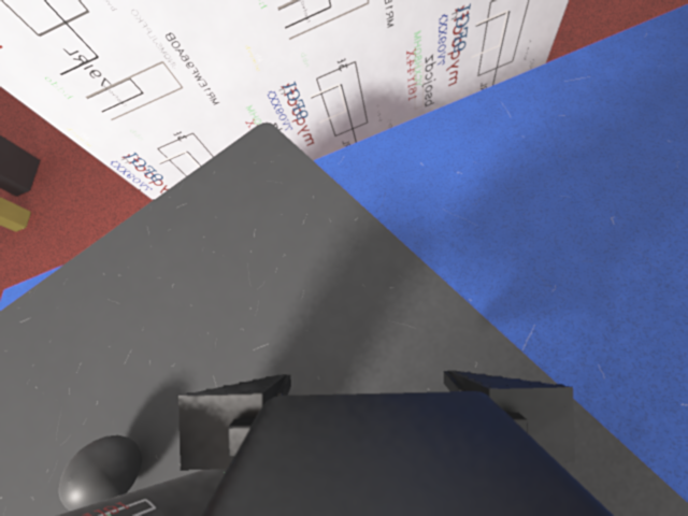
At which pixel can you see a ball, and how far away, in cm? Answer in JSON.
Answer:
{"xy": [100, 472], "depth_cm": 16.9}

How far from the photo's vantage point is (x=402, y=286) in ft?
0.687

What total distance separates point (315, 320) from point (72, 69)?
1.705 ft

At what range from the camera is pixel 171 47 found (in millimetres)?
424

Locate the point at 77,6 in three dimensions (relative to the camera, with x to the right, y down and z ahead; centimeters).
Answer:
(-33.3, -31.4, 36.4)

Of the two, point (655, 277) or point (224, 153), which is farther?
point (224, 153)

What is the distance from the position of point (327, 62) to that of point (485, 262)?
0.470 meters

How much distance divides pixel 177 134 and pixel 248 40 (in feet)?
0.692

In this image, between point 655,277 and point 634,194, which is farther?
point 634,194

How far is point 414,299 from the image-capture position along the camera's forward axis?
20.3 centimetres

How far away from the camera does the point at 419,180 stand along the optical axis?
0.247 meters

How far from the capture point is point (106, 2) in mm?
368

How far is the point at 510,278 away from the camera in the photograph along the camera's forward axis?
195mm

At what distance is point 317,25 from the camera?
45.2cm

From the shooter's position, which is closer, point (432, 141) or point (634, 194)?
point (634, 194)

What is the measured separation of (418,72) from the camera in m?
0.564

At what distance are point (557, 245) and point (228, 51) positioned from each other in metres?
0.512

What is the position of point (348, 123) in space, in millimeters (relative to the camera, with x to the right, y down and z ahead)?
(10, -285, 614)
